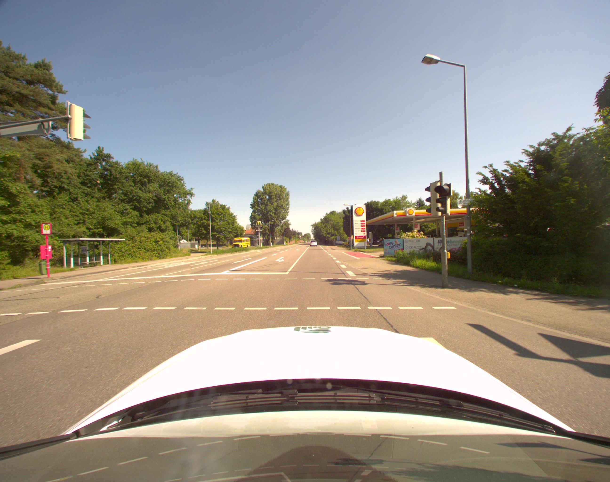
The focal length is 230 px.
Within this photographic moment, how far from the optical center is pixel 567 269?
7044mm

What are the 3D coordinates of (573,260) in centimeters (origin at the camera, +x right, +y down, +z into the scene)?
(810, 62, 700)

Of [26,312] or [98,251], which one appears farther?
[98,251]

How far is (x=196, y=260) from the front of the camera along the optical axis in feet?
79.8

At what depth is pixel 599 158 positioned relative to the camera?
665 centimetres

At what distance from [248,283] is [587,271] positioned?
1056 centimetres

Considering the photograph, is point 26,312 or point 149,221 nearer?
point 26,312

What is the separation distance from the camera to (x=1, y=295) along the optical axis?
862 cm

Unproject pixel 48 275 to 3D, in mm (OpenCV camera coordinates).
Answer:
(-14465, 1986, 12656)

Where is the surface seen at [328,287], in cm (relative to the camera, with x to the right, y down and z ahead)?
(61, 152, 743)

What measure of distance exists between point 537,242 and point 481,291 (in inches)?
124

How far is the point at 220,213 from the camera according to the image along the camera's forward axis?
138 feet

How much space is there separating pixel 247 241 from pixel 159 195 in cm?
2877

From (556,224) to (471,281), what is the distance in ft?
9.64

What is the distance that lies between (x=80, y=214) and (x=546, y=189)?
35294 mm

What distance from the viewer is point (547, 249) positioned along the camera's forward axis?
25.8 ft

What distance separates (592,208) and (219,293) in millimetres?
10860

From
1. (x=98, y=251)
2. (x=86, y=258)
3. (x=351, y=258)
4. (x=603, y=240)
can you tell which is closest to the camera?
(x=603, y=240)

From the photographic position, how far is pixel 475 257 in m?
9.52

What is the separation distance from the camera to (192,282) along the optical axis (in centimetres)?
858

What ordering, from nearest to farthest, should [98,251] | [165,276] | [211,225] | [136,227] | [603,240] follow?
[603,240] < [165,276] < [98,251] < [136,227] < [211,225]

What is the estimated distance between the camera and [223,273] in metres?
11.0

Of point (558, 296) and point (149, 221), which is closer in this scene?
point (558, 296)
